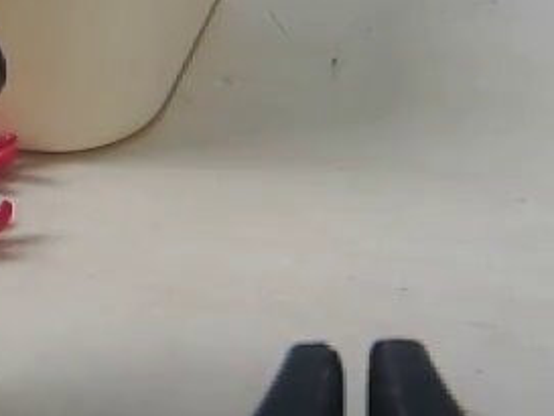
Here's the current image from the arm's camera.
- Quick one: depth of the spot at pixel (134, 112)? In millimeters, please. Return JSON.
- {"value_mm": 460}
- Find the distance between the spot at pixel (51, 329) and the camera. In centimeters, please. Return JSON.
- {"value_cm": 37.8}
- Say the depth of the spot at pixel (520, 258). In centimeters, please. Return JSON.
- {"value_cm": 39.7}
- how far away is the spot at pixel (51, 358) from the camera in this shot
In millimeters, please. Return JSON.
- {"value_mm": 367}
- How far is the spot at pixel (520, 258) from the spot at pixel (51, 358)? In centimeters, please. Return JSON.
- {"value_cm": 18.2}
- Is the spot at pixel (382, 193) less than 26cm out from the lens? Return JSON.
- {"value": false}
